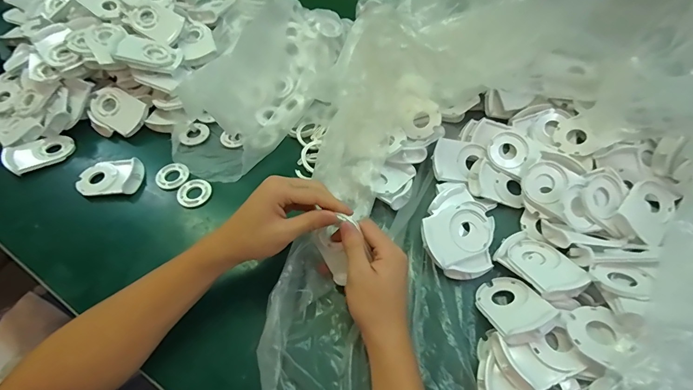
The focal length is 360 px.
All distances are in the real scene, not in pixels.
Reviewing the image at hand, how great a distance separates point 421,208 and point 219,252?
0.814ft

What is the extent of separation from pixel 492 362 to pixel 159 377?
1.063 feet

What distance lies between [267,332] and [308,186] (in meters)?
0.15

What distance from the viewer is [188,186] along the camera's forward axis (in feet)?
1.64

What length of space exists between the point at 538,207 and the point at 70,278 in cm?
56.6

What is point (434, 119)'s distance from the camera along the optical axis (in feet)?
1.64

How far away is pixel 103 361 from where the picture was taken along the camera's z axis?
323mm

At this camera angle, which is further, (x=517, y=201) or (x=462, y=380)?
(x=517, y=201)

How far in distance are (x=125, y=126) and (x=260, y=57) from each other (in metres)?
0.23

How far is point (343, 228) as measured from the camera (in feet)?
1.18

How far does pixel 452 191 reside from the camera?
44.6 cm

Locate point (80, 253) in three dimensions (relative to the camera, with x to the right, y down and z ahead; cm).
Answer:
(-32.9, 7.2, 44.8)

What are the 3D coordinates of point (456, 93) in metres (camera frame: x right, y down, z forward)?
(0.154, -0.142, 0.508)

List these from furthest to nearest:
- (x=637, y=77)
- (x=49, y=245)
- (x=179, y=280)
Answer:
(x=49, y=245)
(x=637, y=77)
(x=179, y=280)

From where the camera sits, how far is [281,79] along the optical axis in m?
0.58

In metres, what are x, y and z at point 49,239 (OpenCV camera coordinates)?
(-0.373, 0.056, 0.455)

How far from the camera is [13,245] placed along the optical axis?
17.48 inches

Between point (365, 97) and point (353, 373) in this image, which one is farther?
point (365, 97)

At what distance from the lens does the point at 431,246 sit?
40.2cm

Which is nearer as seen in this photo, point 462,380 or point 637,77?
point 462,380

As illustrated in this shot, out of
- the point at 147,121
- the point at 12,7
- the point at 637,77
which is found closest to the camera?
the point at 637,77

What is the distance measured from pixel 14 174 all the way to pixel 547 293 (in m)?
0.69

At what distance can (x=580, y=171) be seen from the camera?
1.452ft
